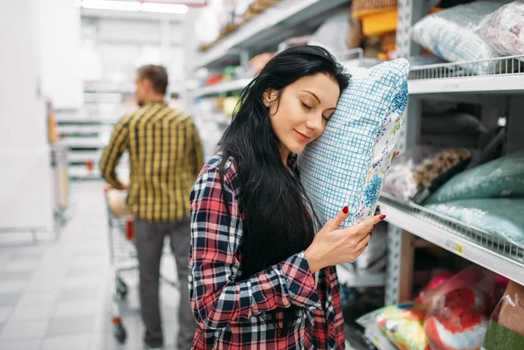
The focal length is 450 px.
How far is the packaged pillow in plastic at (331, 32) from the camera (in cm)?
223.2
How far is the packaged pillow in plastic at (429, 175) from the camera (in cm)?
159.9
